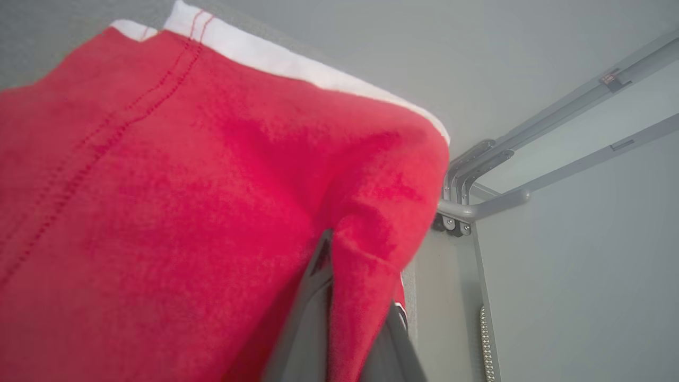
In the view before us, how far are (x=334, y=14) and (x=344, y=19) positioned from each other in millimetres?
18

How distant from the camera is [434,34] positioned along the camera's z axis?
0.456 metres

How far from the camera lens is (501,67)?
0.487 metres

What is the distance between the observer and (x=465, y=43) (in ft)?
1.506

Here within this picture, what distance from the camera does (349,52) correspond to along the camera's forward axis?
50.7 centimetres

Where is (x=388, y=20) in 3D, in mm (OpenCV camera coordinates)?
(90, -296, 447)

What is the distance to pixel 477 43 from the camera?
0.454 meters

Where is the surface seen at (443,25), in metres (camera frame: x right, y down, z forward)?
(0.184, -0.285, 0.439)

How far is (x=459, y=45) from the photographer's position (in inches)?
18.27

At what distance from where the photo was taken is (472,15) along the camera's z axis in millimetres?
418

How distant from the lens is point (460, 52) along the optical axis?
47.4 cm
